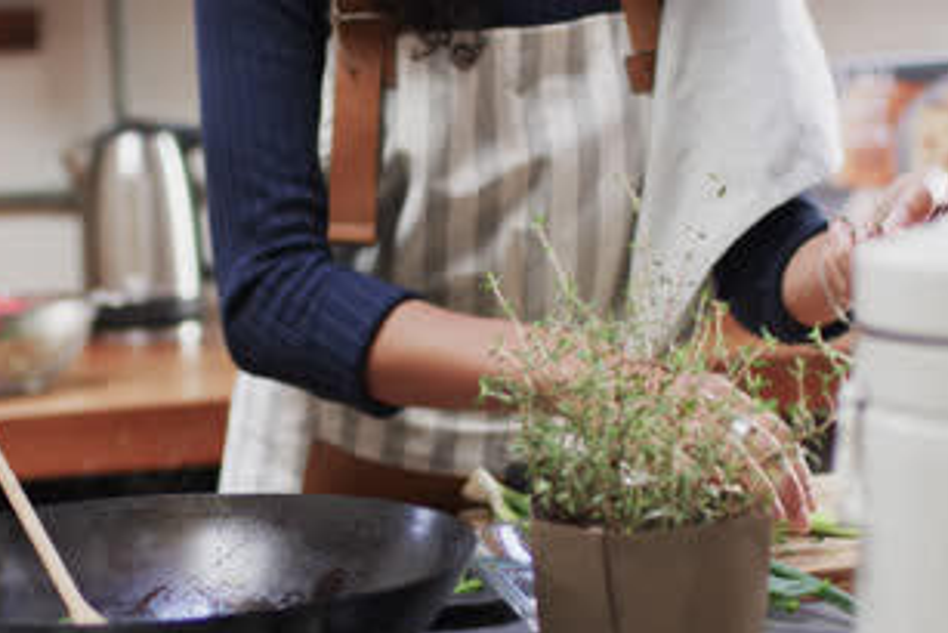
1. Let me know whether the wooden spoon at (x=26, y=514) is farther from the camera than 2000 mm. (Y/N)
N
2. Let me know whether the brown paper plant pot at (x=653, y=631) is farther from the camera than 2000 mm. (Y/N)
N
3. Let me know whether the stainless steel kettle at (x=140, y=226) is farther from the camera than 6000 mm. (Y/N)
N
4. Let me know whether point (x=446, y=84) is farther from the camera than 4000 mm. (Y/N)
N
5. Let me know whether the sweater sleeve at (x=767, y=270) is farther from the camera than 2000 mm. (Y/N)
N
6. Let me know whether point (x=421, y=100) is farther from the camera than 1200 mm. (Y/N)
Y
